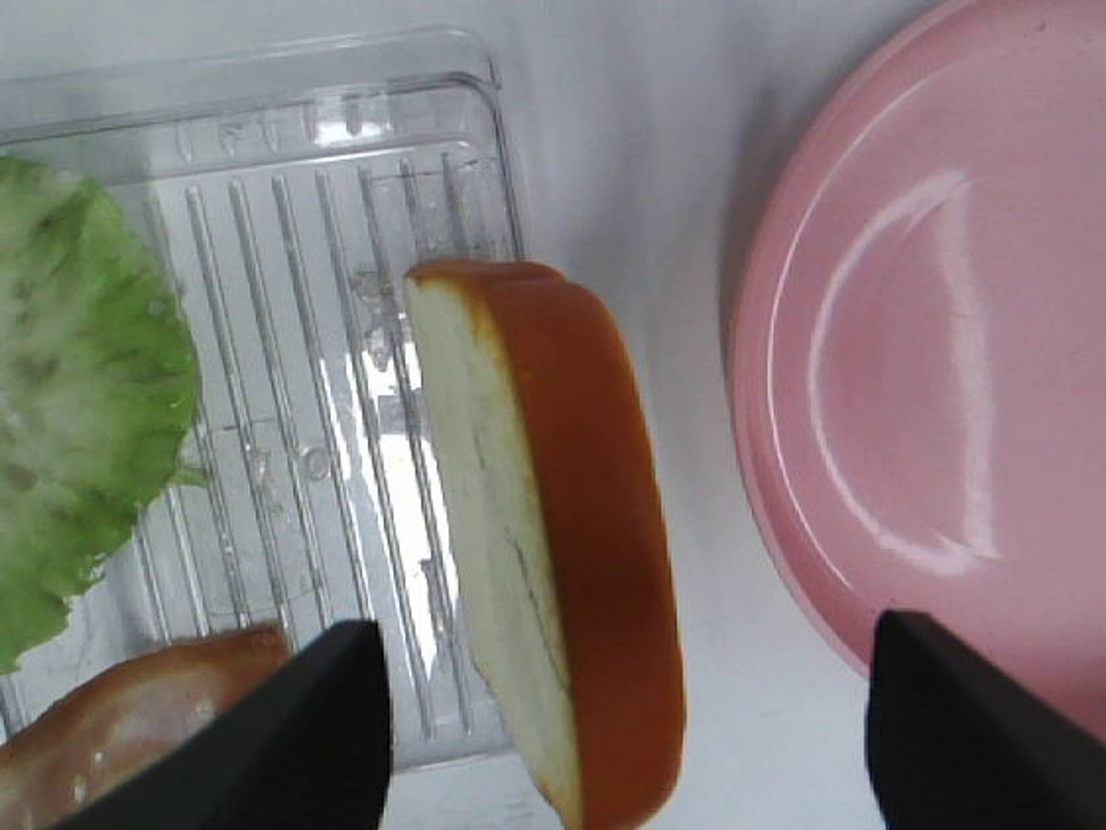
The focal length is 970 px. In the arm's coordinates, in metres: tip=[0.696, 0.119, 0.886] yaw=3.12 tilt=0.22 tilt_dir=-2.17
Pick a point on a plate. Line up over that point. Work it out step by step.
Plate: pixel (994, 339)
Spot straight below the gripper: (607, 626)
Error right in the picture ≈ 0.125 m
Error up in the picture ≈ 0.030 m
Picture right, in the arm's axes = (cos(yaw), sin(yaw)) = (cos(3.12), sin(3.12)) = (-1.000, 0.022)
Picture up, in the arm's axes = (-sin(yaw), cos(yaw)) = (-0.022, -1.000)
Move = error right * picture right + error up * picture up = 0.125 * (-1.000, 0.022) + 0.030 * (-0.022, -1.000) = (-0.126, -0.027) m
Target = tip + move = (0.696, 0.119) + (-0.126, -0.027) = (0.570, 0.092) m
Length of the move = sqrt((-0.126)^2 + (-0.027)^2) = 0.129 m
Lined up before moving (within 0.02 m)? 0.129 >= 0.02, so no
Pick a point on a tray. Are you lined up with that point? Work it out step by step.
Tray: pixel (290, 176)
Spot straight below the gripper: (607, 626)
Error right in the picture ≈ -0.068 m
Error up in the picture ≈ 0.071 m
Picture right, in the arm's axes = (cos(yaw), sin(yaw)) = (cos(3.12), sin(3.12)) = (-1.000, 0.022)
Picture up, in the arm's axes = (-sin(yaw), cos(yaw)) = (-0.022, -1.000)
Move = error right * picture right + error up * picture up = -0.068 * (-1.000, 0.022) + 0.071 * (-0.022, -1.000) = (0.066, -0.072) m
Target = tip + move = (0.696, 0.119) + (0.066, -0.072) = (0.762, 0.047) m
Length of the move = sqrt(0.066^2 + (-0.072)^2) = 0.098 m
Lined up (within 0.02 m)? 0.098 >= 0.02, so no
